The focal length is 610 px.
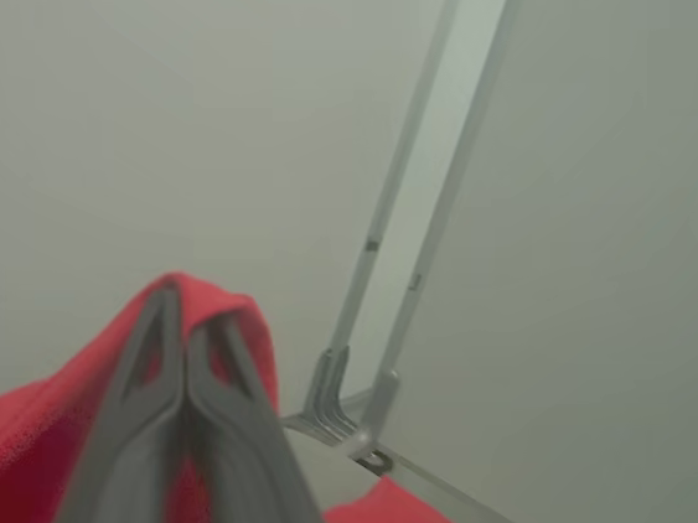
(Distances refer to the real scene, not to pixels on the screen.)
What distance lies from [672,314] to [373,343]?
1.825ft

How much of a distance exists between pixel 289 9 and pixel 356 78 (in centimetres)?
23.7

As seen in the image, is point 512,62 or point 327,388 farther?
point 327,388

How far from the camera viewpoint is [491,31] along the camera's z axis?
1.224 m

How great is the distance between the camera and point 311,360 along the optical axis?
1.419 m

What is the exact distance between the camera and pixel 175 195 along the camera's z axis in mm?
883

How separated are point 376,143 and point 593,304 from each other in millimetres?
478

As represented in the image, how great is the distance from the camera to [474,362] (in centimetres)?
125.0

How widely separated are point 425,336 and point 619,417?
339 mm

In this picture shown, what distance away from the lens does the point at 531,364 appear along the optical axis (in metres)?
1.194

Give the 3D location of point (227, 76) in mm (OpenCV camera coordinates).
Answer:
(-174, -272, 883)

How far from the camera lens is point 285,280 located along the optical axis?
120.8 cm

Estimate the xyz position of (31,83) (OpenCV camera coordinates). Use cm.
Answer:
(-35.4, -20.1, 63.0)

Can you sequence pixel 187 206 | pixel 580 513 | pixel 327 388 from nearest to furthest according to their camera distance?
1. pixel 187 206
2. pixel 580 513
3. pixel 327 388

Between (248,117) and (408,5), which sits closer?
(248,117)

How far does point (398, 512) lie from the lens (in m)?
0.572

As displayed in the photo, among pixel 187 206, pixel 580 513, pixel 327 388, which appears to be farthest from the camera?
pixel 327 388

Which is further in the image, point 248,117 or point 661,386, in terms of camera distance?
point 661,386

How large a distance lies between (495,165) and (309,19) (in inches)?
17.49

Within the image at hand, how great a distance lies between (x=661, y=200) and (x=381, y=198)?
0.503 metres

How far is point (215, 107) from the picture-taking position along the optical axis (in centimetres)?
88.4

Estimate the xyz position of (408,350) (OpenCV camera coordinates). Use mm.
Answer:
(112, 179, 1317)

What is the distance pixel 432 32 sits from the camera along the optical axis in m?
1.298
